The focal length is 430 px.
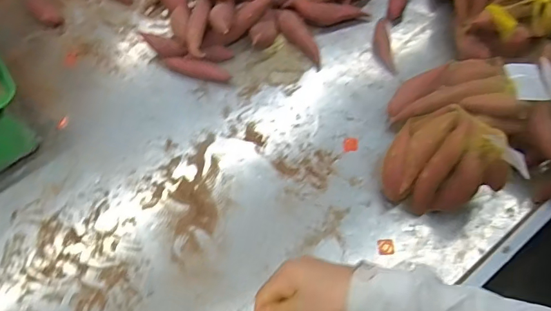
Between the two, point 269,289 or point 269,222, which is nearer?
point 269,289

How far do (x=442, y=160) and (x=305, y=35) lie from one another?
1.068ft

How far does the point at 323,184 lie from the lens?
0.67 meters

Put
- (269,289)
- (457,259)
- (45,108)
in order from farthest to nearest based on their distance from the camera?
(45,108) → (457,259) → (269,289)

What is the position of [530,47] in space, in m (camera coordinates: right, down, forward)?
(0.411, -0.173, 0.679)

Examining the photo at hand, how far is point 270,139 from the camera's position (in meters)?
0.71

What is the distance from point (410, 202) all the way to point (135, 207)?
1.348ft

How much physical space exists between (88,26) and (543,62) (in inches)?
30.35

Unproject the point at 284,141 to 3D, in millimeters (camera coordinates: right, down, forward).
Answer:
(15, -23, 706)

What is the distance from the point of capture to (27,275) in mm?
633

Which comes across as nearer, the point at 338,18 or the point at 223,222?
the point at 223,222

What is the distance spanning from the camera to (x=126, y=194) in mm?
677

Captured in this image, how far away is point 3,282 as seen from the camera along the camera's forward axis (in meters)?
0.63

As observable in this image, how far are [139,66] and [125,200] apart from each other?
0.25 metres

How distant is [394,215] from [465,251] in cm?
10.9

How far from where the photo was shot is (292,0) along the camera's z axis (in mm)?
776

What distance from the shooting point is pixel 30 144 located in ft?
2.30

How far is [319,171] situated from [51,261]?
41.3 cm

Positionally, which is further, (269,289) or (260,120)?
(260,120)

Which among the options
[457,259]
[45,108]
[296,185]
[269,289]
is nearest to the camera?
[269,289]

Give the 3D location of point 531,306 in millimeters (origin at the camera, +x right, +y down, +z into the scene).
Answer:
(208, 122, 347)

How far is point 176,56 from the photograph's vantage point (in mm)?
769

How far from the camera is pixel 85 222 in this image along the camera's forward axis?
0.66 metres
